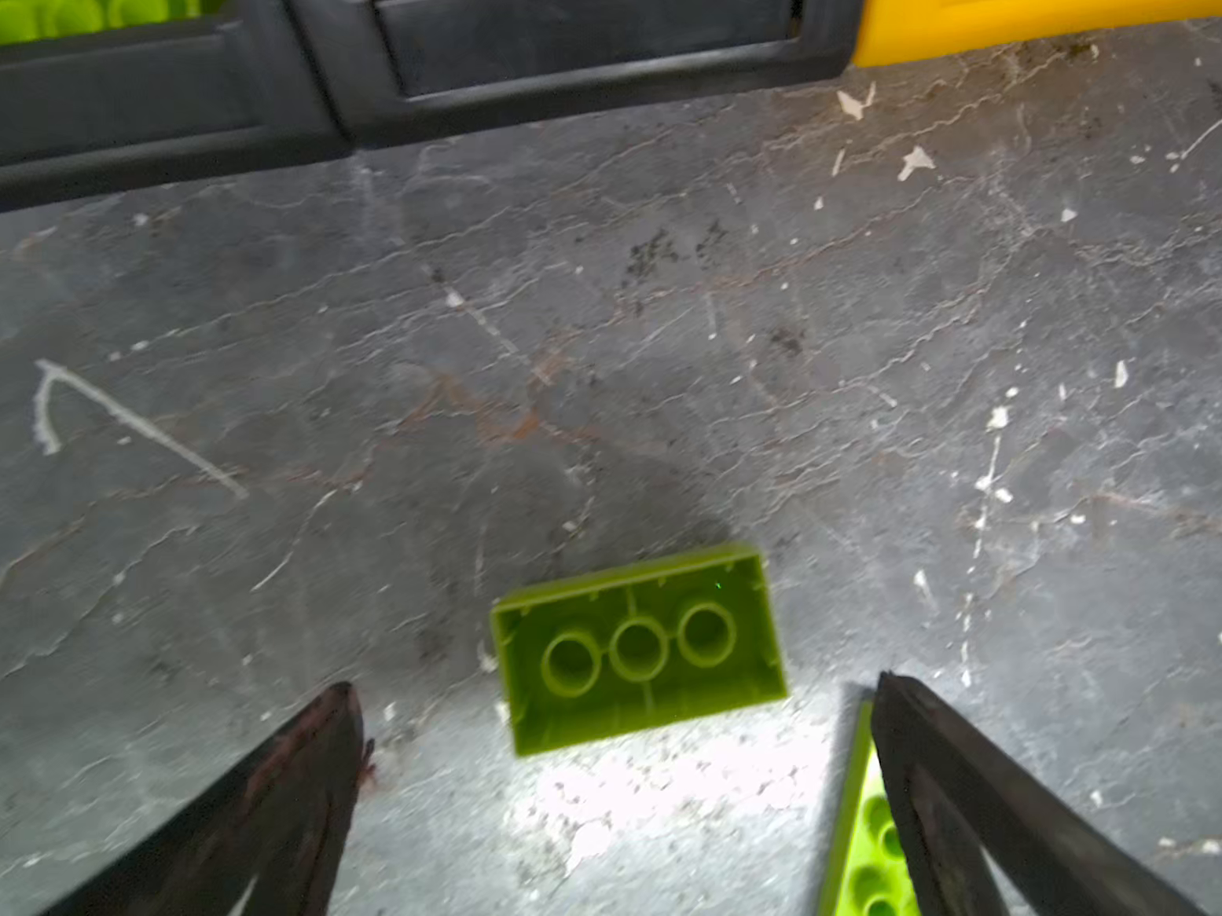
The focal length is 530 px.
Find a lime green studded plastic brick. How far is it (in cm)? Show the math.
Location: (629, 649)
Endpoints: (502, 677), (770, 617)
Size in the image = √((770 - 502)² + (677 - 617)²) = 275 px
Real size ≈ 6.3 cm
Depth = focal length × real size / size in the image = 530 × 6.3 / 275 = 12.1 cm
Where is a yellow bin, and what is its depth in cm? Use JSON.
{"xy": [933, 14], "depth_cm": 12.0}
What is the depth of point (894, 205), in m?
0.153
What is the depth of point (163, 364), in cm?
14.9
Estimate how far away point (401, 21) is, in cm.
11.1
